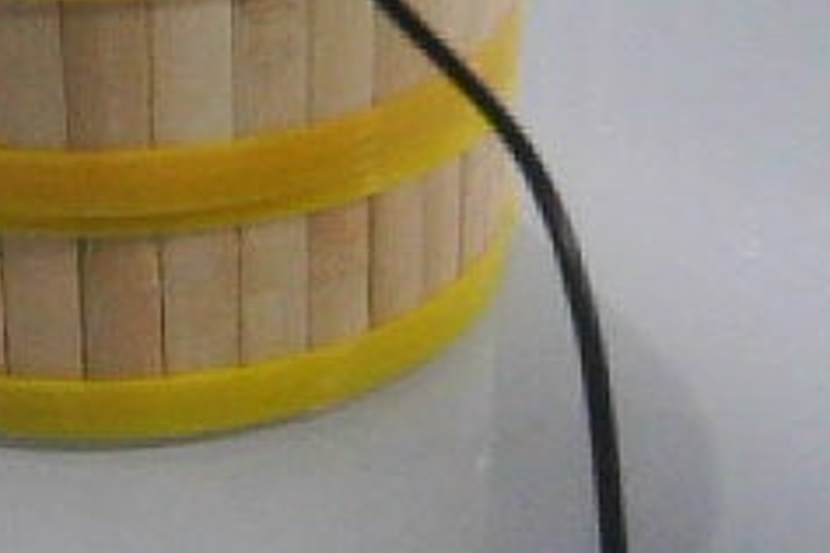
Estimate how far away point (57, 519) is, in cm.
38.3
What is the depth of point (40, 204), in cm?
37.4
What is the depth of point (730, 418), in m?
0.416
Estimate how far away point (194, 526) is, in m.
0.378
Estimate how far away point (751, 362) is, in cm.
44.0
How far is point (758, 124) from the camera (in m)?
0.571
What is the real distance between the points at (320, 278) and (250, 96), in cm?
5.4
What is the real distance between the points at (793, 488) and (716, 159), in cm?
17.2
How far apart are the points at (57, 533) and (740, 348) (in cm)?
18.5
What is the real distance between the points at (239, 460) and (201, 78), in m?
0.096
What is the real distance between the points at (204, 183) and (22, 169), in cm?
3.9
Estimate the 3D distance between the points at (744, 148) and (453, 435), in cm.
19.5
